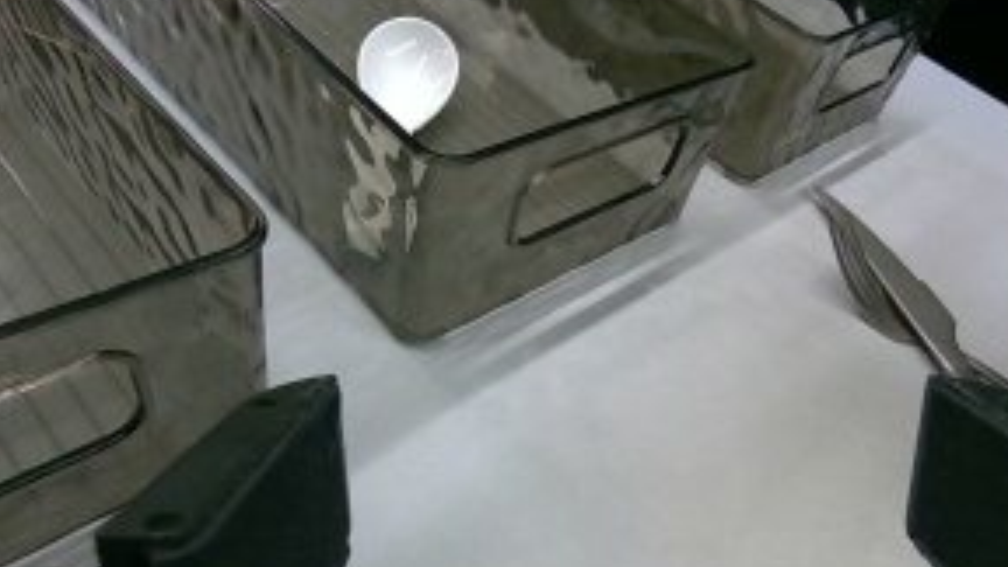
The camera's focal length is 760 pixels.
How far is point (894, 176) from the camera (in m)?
0.408
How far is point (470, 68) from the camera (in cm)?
37.0
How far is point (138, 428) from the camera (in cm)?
17.6
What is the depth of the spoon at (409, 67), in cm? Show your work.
Real span ≈ 4.7 cm
Endpoints: (371, 30), (446, 104)
Span in the image = sqrt((446 - 371)^2 + (104 - 30)^2) = 105 px
Depth = focal length * real span / span in the image = 760 * 4.7 / 105 = 34.0 cm
